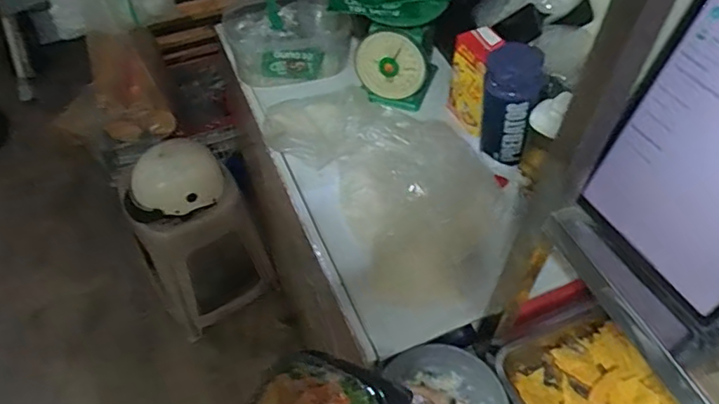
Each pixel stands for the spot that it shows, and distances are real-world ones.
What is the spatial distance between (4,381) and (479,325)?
5.226 ft

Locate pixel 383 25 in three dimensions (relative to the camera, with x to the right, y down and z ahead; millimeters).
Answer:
(44, -319, 1003)

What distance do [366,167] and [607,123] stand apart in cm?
49.0

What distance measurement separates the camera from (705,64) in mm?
412

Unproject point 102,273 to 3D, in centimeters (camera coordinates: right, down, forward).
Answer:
(-83.2, 23.3, 179.9)

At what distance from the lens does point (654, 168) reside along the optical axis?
47.0 cm

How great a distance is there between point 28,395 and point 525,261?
162.1cm

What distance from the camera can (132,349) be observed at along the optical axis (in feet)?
5.297

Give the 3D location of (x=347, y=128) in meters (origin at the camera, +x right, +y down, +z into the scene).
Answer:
(-0.020, -0.131, 0.978)

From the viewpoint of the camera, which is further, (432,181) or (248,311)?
(248,311)

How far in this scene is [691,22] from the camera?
0.415 meters

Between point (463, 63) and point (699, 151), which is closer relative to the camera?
point (699, 151)

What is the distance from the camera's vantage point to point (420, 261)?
792mm

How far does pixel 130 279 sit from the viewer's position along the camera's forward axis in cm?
176.8

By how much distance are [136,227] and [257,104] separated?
24.54 inches

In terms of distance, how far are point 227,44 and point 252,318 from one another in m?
1.065

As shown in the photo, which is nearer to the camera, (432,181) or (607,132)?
(607,132)

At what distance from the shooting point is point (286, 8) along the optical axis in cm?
113.8

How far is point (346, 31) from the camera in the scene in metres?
1.104

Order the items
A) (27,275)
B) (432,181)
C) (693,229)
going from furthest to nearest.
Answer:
(27,275)
(432,181)
(693,229)

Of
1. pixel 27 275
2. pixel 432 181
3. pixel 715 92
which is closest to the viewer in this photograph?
pixel 715 92

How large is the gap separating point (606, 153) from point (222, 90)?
1.849m

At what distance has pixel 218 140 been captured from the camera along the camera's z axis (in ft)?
6.981
